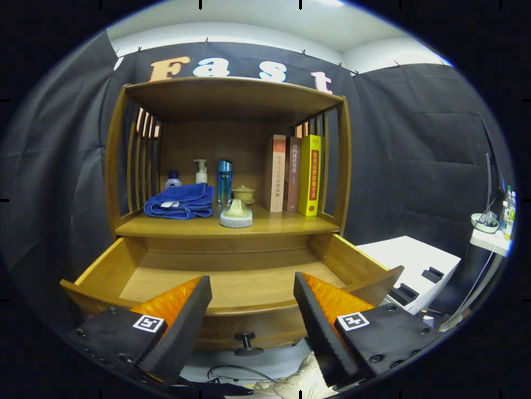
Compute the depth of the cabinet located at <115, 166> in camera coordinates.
12.0 inches
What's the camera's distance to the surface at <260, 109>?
21.1 inches
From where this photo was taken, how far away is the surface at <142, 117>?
16.1 inches
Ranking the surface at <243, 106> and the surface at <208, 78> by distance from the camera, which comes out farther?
the surface at <243, 106>
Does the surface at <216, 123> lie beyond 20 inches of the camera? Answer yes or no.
yes
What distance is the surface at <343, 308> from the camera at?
3.3 inches
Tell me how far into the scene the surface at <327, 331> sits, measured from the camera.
2.5 inches
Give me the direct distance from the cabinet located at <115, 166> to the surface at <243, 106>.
16.9 inches
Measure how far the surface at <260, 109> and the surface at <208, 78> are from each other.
9.8 inches
